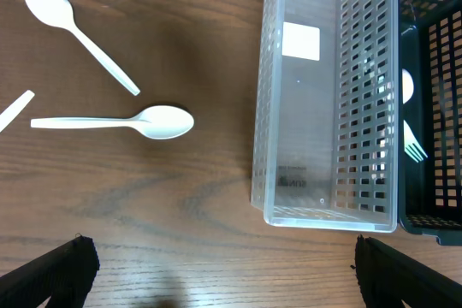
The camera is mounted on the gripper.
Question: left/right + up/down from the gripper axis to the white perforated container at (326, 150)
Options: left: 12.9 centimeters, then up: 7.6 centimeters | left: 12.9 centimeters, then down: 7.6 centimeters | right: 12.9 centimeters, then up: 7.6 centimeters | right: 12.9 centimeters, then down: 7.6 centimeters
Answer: right: 12.9 centimeters, then down: 7.6 centimeters

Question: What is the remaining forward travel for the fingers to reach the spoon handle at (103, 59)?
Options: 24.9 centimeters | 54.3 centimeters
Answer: 24.9 centimeters

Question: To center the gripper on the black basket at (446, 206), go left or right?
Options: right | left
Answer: right

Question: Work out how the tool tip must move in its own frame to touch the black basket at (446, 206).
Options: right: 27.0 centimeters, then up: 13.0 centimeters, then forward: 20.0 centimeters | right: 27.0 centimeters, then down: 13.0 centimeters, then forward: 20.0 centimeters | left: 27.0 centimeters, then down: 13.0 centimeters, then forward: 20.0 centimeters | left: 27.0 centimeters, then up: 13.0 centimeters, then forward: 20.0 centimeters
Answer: right: 27.0 centimeters, then down: 13.0 centimeters, then forward: 20.0 centimeters

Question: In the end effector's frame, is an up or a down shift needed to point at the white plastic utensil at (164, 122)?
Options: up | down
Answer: down

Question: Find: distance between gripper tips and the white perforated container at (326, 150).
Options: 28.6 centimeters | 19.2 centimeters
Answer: 28.6 centimeters

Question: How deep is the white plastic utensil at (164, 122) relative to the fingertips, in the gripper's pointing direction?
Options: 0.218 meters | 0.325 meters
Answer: 0.218 meters

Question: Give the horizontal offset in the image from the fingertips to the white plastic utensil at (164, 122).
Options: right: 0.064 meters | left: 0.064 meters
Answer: left: 0.064 meters

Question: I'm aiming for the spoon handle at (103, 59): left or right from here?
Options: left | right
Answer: left

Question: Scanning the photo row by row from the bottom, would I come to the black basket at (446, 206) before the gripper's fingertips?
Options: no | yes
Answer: no

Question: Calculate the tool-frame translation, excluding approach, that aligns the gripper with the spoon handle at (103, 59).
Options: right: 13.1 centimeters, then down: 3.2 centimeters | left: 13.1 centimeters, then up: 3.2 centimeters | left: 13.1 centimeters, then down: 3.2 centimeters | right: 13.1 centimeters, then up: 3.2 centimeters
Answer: left: 13.1 centimeters, then up: 3.2 centimeters

